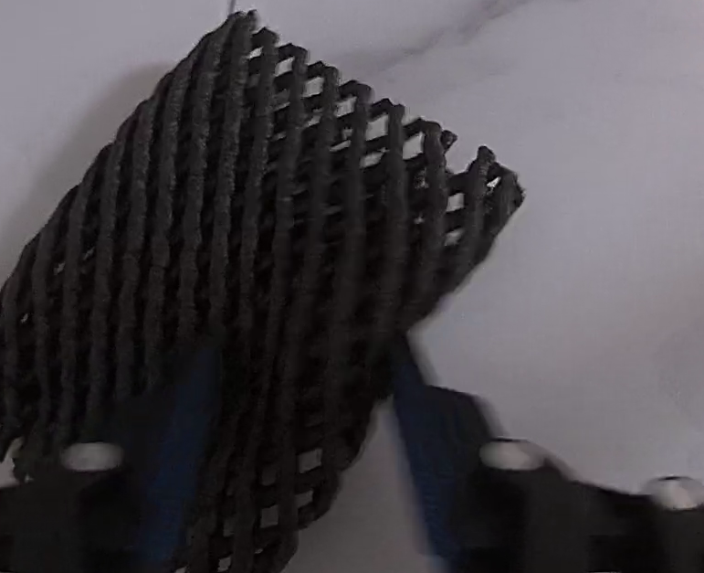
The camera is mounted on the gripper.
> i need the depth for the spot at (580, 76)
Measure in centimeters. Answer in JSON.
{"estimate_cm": 15.7}
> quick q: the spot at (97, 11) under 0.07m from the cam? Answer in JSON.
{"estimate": false}
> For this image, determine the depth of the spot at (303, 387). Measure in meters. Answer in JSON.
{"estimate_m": 0.117}
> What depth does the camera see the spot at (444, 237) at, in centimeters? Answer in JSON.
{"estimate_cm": 12.4}
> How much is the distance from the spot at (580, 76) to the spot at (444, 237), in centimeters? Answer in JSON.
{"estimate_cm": 8.1}
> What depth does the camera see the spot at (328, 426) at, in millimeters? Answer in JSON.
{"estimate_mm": 114}
